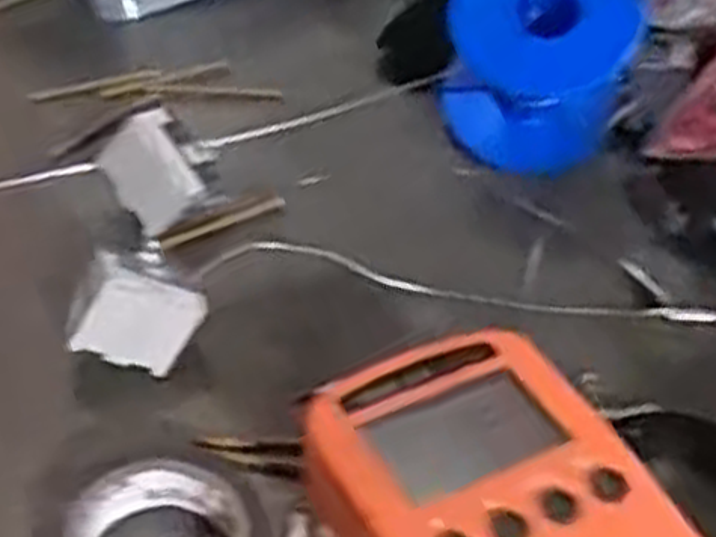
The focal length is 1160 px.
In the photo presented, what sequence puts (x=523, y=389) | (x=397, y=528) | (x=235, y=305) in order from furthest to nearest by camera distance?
1. (x=235, y=305)
2. (x=523, y=389)
3. (x=397, y=528)

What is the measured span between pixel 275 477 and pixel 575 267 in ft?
0.447

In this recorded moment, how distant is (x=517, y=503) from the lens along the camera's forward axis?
10.79 inches

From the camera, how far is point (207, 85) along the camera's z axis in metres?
0.506

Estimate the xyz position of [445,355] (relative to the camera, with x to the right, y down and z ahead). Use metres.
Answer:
(0.023, 0.023, 0.311)

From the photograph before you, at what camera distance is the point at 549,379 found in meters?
0.306

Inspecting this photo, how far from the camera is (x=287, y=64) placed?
1.804 ft

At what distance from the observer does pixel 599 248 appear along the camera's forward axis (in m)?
0.425

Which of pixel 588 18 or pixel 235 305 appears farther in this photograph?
pixel 588 18

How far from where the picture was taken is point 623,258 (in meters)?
0.424

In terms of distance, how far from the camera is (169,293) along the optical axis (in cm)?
36.8

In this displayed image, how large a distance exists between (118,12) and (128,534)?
0.288m

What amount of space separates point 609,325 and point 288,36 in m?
0.234

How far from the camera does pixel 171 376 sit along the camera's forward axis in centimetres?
38.4

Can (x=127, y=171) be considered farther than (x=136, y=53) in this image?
No

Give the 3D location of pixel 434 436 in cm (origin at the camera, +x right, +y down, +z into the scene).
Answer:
(1.9, 4.2, 29.2)

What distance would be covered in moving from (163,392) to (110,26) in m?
0.232

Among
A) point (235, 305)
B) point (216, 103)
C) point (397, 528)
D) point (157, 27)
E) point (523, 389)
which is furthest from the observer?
point (157, 27)

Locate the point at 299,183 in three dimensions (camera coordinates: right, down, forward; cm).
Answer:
(-2.3, -3.3, 45.9)

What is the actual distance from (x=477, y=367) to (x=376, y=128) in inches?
7.40

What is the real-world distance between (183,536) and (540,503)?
0.120 meters

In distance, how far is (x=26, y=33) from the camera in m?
0.522

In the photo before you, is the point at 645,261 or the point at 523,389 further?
the point at 645,261
